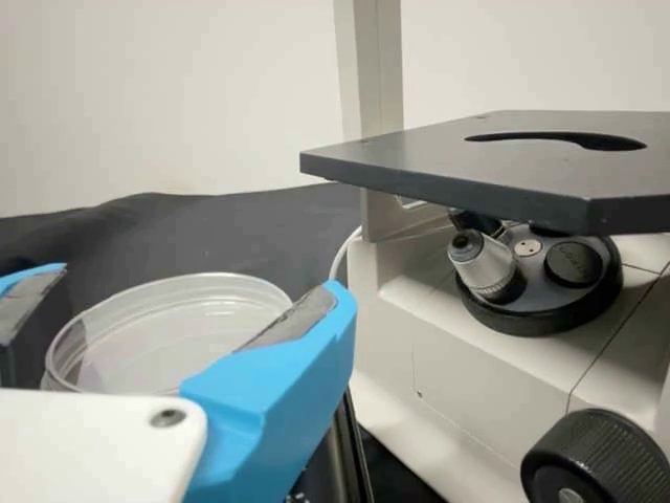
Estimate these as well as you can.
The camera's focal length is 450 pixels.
Input: What's the depth to the spot at (207,94)?
[a] 104.9 cm [b] 180.1 cm
Output: [a]
Input: Of the two, the spot at (237,66) and the spot at (458,420), which is closest to the camera?
[a] the spot at (237,66) [b] the spot at (458,420)
Output: [b]
Input: Depth of the spot at (135,186) from the viewer?
[a] 170.5 cm [b] 115.5 cm [c] 78.3 cm
Output: [b]
Input: Give me the range from the camera to the spot at (341,37).
[a] 30.9 cm [b] 18.6 cm
Output: [a]
Input: Where along the depth axis is the spot at (192,80), counting from the camera?
[a] 103.7 cm [b] 57.2 cm
Output: [a]
Input: Let me know the depth of the spot at (401,220).
[a] 50.6 cm [b] 18.7 cm [c] 11.4 cm [d] 30.8 cm
Output: [d]
Input: how far the spot at (207,94) from the spot at (135,186)
[a] 17.9 cm [b] 30.5 cm
Output: [b]
Input: Estimate, in the real 3D scene, the distance from the spot at (192,80) to the spot at (401,220).
[a] 131.0 cm [b] 89.4 cm [c] 191.8 cm [d] 61.1 cm
Output: [b]
